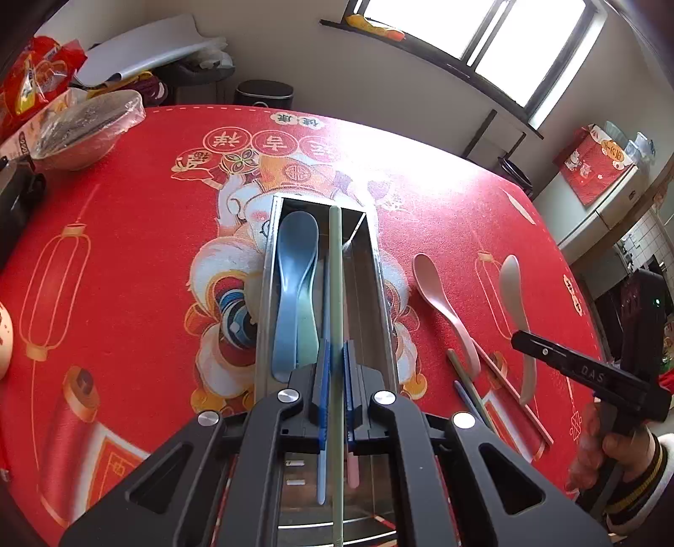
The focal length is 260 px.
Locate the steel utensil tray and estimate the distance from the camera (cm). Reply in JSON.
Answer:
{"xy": [375, 269], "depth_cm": 21.4}

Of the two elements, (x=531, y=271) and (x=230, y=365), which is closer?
(x=230, y=365)

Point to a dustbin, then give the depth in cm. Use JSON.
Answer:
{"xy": [263, 93], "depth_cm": 75.4}

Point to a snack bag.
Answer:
(30,84)

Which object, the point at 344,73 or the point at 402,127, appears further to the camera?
the point at 402,127

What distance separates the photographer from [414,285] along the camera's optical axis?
0.892 ft

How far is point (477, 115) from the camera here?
107.4cm

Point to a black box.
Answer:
(17, 202)

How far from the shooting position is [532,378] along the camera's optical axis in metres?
0.172

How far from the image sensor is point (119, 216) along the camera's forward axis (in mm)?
203

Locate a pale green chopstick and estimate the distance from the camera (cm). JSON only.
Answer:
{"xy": [336, 274], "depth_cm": 13.6}

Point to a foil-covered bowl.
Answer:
(84,131)

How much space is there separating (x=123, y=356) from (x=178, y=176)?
0.217m

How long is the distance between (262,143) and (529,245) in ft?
1.817

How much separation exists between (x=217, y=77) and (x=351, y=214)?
83.7 cm

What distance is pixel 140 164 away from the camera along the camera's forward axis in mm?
247

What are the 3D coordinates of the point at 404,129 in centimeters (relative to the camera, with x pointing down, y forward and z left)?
(-79.1, 116.3, -36.4)

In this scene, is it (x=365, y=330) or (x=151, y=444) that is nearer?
(x=151, y=444)

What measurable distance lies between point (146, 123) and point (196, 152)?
0.165 meters

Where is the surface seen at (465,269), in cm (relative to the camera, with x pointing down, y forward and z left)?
(-1.5, 31.7, -17.5)

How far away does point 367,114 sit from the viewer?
1072mm

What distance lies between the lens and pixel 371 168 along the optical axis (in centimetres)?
37.4

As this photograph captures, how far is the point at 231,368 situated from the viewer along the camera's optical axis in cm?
17.5
